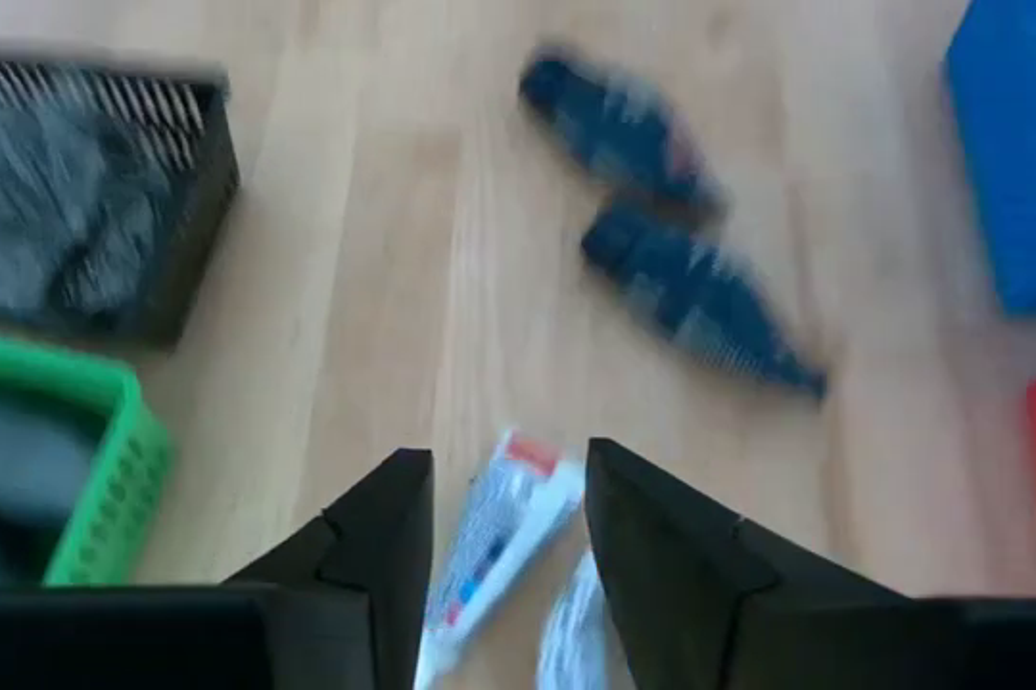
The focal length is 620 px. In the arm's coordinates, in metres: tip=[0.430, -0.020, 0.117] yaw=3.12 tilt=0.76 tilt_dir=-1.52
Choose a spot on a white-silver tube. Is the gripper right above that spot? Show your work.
White-silver tube: at (490, 541)
Where the gripper would land: (502, 533)
Error right in the picture ≈ -0.004 m
Error up in the picture ≈ -0.003 m
Picture right, in the arm's axes = (cos(yaw), sin(yaw)) = (cos(3.12), sin(3.12)) = (-1.000, 0.022)
Picture up, in the arm's axes = (-sin(yaw), cos(yaw)) = (-0.022, -1.000)
Move = error right · picture right + error up · picture up = -0.004 · (-1.000, 0.022) + (-0.003) · (-0.022, -1.000) = (0.004, 0.003) m
Target = tip + move = (0.430, -0.020) + (0.004, 0.003) = (0.434, -0.017) m
Distance to move = √(0.004² + 0.003²) = 0.005 m
Lined up (within 0.02 m)? 0.005 < 0.02, so yes
